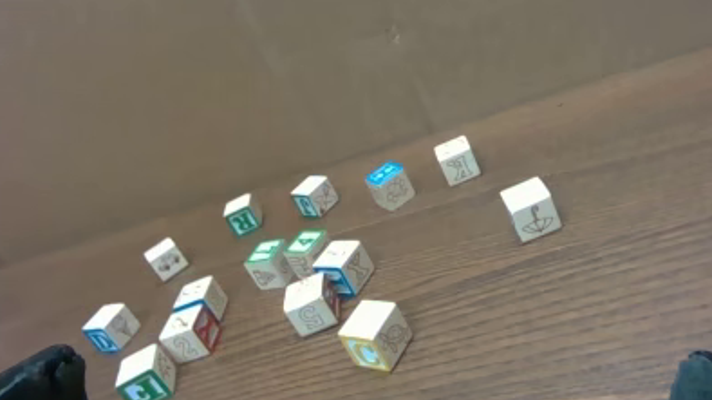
How much more forward travel do the fingers need to be level with the letter cube at 373,332 in centimeters? Number only.
Answer: 21.2
Identify whether the animal-picture cube at 143,382 is left or right of the gripper in the image.
Answer: left
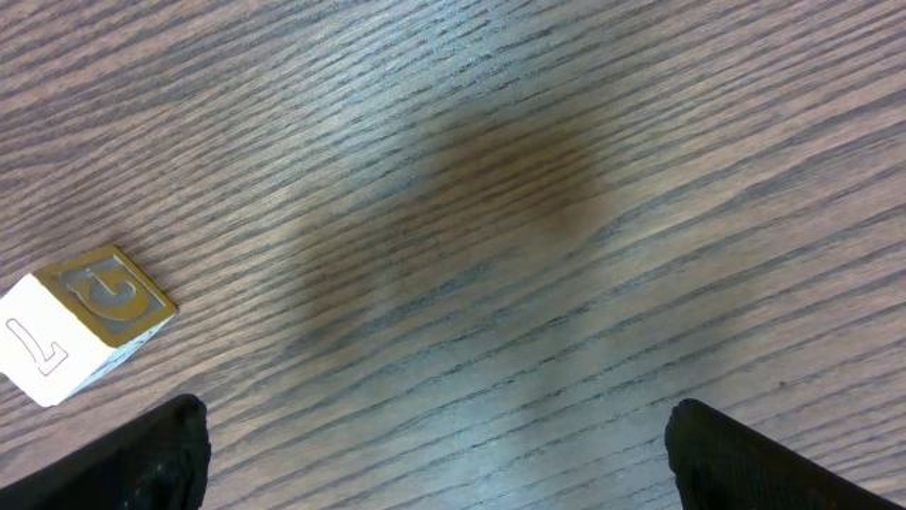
How much more forward travel do the fingers need to be level with the whitish letter cube in centimeters? Number only.
Answer: 3.4
Identify whether the whitish letter cube is left or right of the gripper in the image.
Answer: left
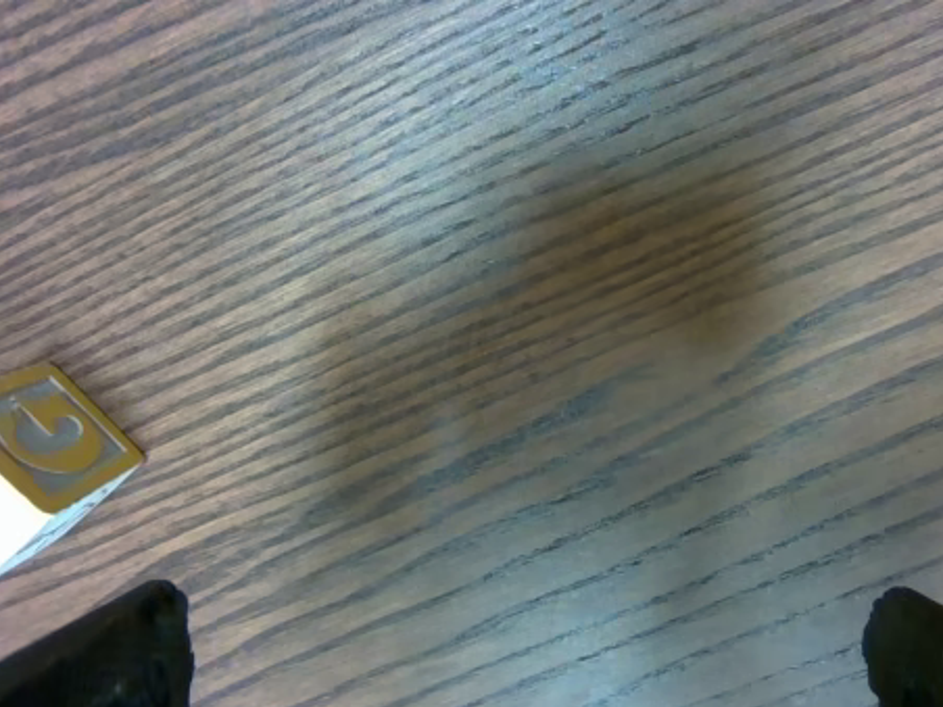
How much more forward travel do the fingers need to be level with the tan-and-white letter cube in centimeters? Number only.
Answer: 3.3
Identify whether the tan-and-white letter cube is left or right of the gripper in the image.
Answer: left
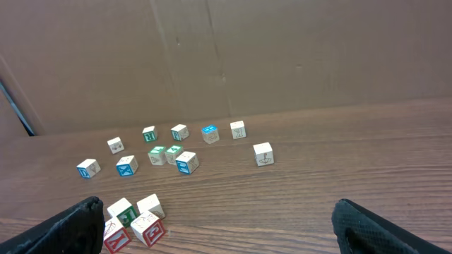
How much more forward travel do the fingers need to be level with the tan-and-white letter cube at 150,204 in centimeters? Number only.
Answer: 19.1
Identify whether the tan-and-white letter cube at 150,204 is left or right of the gripper in the image.
Answer: left
